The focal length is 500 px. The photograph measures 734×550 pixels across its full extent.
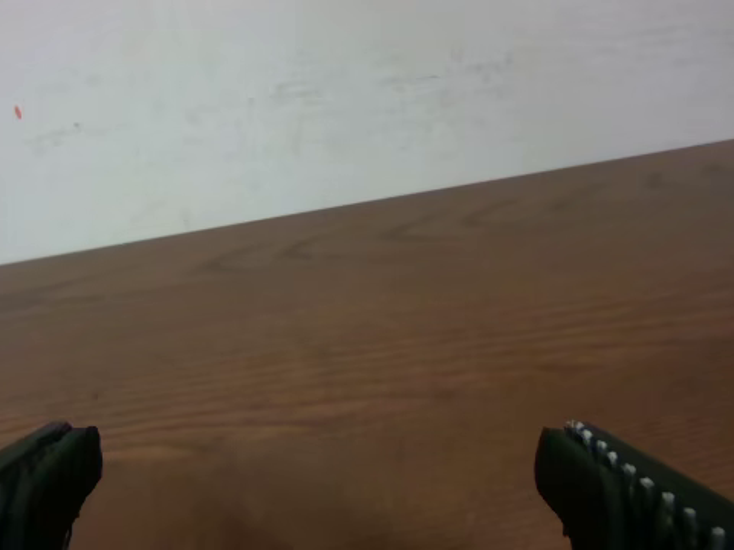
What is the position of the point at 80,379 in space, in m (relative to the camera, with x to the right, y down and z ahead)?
(-0.225, 0.082, 0.369)

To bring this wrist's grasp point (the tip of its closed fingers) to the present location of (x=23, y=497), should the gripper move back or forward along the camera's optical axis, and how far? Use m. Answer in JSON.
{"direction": "back", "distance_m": 0.022}

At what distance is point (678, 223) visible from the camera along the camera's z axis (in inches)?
20.85

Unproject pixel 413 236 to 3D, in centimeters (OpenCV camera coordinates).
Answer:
(4.9, -4.2, 54.4)

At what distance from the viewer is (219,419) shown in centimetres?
32.8

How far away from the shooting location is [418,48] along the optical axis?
560 millimetres

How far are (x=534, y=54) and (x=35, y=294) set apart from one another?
2.027 feet

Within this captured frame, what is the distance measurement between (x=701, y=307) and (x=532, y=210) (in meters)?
0.212

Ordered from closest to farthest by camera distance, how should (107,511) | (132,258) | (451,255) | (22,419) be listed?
(107,511)
(22,419)
(451,255)
(132,258)

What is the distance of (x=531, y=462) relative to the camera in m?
0.290

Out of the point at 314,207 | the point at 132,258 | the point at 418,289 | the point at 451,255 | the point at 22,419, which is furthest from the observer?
the point at 314,207

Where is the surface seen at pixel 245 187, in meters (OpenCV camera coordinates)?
(-0.146, -0.105, 0.584)

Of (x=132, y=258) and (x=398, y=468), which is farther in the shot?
(x=132, y=258)

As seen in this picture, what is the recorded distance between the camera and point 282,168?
58.6 cm

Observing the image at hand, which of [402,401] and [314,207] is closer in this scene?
[402,401]

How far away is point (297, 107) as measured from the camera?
55.6 cm

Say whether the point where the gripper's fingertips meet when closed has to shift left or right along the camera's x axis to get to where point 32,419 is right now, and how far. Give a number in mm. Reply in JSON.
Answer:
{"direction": "left", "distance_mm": 230}

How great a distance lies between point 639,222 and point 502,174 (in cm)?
18.2

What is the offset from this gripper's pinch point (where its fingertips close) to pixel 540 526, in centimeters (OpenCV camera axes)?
(9.7, 9.3, 16.3)

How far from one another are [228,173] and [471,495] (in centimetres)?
44.1

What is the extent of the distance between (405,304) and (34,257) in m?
0.454

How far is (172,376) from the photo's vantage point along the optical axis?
36.7cm

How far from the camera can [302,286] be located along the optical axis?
18.50 inches

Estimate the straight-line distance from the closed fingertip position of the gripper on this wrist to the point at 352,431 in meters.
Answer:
0.230

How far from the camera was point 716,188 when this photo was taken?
0.601 m

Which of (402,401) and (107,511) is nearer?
(107,511)
